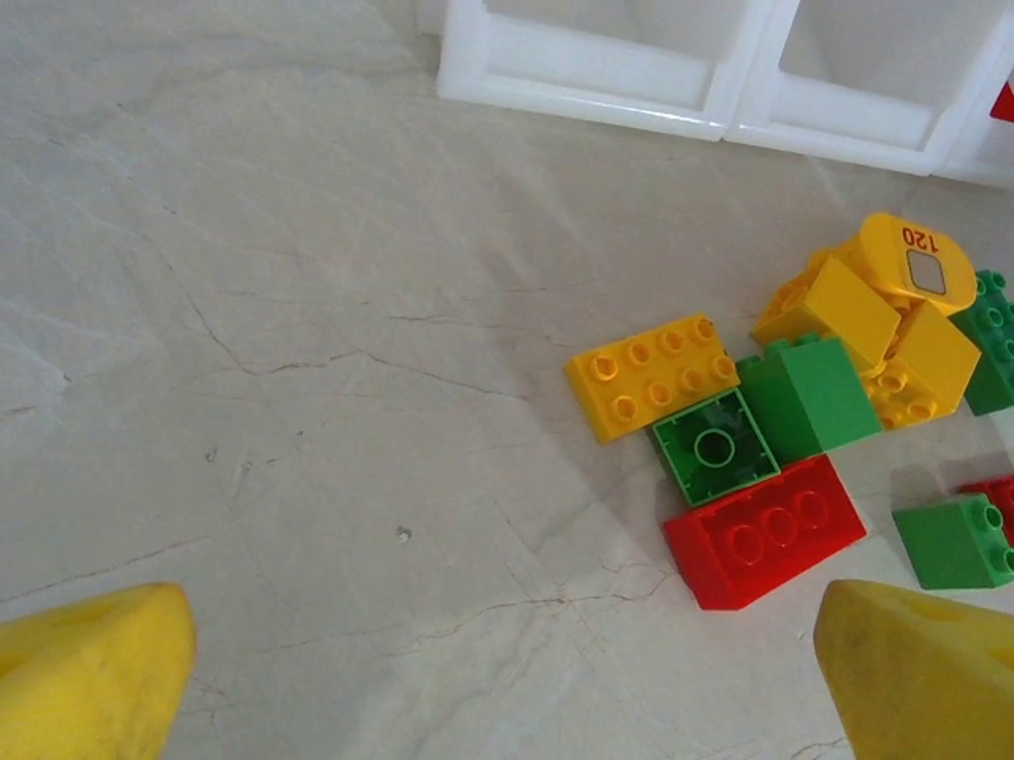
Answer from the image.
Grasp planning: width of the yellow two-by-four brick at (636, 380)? 3.0 centimetres.
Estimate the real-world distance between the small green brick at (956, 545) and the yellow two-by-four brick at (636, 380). 13.7 centimetres.
